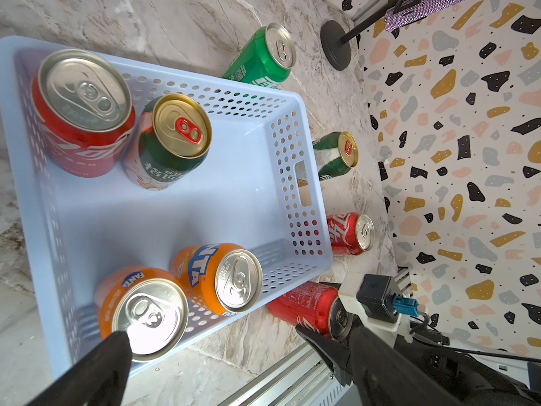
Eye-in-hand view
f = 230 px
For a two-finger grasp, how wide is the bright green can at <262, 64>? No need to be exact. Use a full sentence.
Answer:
The real width of the bright green can at <262, 64> is roughly 6 centimeters.
